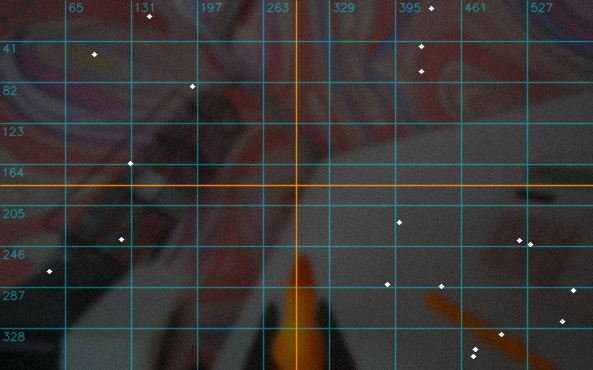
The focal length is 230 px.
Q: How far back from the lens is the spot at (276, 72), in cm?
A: The spot at (276, 72) has a depth from the camera of 64.8 cm.
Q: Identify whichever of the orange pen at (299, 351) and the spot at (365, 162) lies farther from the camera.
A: Checking the orange pen at (299, 351) against the spot at (365, 162), the farther from the camera turns out to be the spot at (365, 162).
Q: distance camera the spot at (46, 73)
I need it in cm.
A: The depth at the spot at (46, 73) is 44.1 cm.
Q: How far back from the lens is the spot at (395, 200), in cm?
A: The spot at (395, 200) has a depth from the camera of 44.9 cm.
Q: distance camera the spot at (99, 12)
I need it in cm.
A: The spot at (99, 12) has a depth from the camera of 49.6 cm.
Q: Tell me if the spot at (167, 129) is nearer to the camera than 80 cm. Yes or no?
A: Yes
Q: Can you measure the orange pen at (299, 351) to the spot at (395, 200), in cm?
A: Straight-line distance, the orange pen at (299, 351) to the spot at (395, 200): 42.8 cm.
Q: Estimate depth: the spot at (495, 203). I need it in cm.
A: The depth of the spot at (495, 203) is 32.4 cm.
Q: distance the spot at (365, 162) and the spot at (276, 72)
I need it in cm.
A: The straight-line distance between the spot at (365, 162) and the spot at (276, 72) is 33.9 cm.
